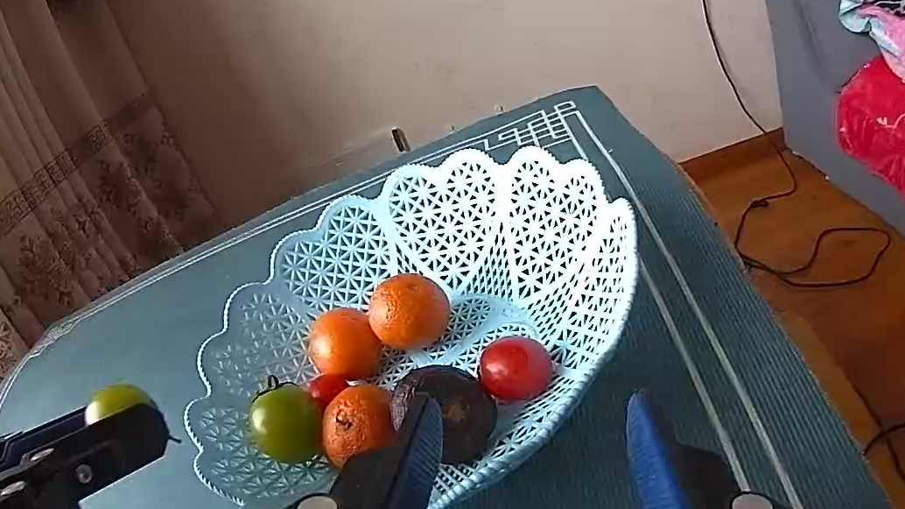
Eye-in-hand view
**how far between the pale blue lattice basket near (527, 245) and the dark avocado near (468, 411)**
Around 10.3 cm

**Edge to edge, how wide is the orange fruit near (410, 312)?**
Around 3.9 cm

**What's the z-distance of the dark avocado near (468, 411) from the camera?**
Around 20.4 cm

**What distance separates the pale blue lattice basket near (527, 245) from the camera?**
Around 27.9 cm

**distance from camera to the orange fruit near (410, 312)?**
Around 24.6 cm

